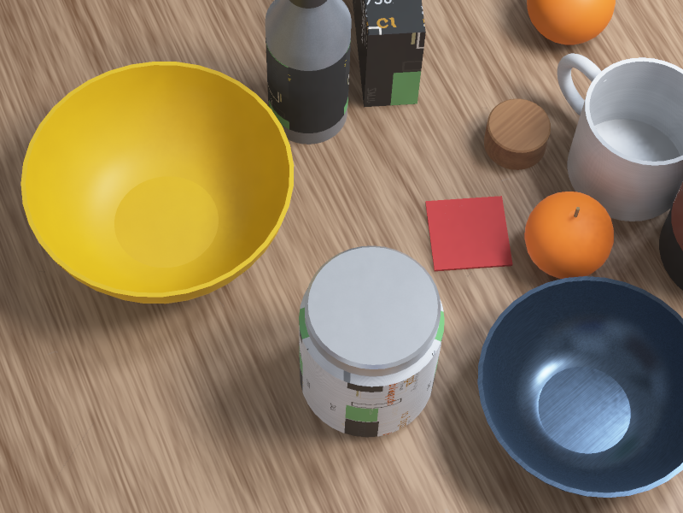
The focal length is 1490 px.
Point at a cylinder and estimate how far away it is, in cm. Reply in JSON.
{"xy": [516, 134], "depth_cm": 105.0}
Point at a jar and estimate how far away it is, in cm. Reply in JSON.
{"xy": [370, 340], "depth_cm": 88.1}
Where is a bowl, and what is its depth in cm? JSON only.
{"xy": [587, 386], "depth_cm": 98.8}
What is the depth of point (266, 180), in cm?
102.3
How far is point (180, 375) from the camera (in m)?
0.990
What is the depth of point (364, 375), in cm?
88.5
